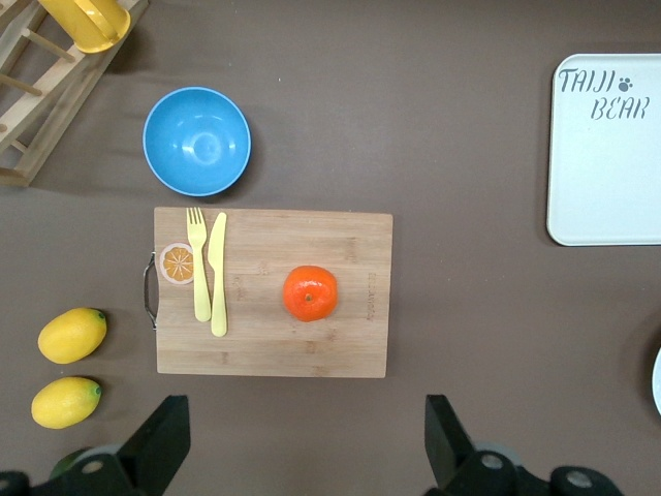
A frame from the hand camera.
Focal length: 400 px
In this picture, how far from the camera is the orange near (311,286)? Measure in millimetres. 510
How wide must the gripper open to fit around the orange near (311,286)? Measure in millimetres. 69
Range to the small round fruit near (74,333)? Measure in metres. 0.525
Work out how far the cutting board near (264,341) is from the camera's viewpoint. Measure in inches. 22.6
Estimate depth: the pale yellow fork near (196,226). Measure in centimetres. 54.8
